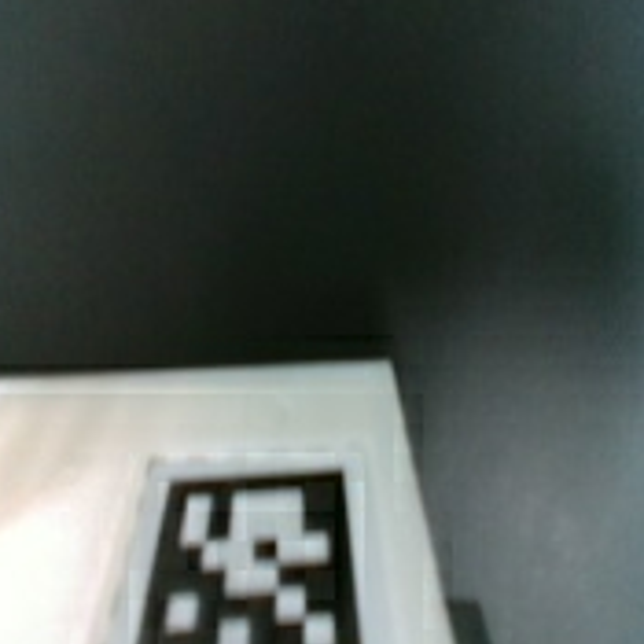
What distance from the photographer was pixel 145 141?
84mm

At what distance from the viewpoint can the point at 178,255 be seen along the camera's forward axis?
8.8cm

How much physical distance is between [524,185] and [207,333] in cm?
5.0

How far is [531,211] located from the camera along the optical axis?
8.9 cm

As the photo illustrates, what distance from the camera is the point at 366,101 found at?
85 millimetres

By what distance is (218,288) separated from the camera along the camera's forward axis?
8.9 centimetres

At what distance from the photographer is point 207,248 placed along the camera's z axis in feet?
0.288

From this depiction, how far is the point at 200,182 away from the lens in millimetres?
86

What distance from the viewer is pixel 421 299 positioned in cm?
9.1

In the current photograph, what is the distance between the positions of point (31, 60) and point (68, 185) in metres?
0.011

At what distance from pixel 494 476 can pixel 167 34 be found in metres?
0.065

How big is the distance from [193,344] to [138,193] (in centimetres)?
1.5

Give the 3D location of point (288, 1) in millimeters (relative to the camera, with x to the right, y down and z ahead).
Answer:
(-5, -25, 82)

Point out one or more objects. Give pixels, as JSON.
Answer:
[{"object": "black-and-white marker", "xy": [252, 586]}]

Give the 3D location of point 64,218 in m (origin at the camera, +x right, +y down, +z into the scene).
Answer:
(-0.038, -0.009, 0.086)
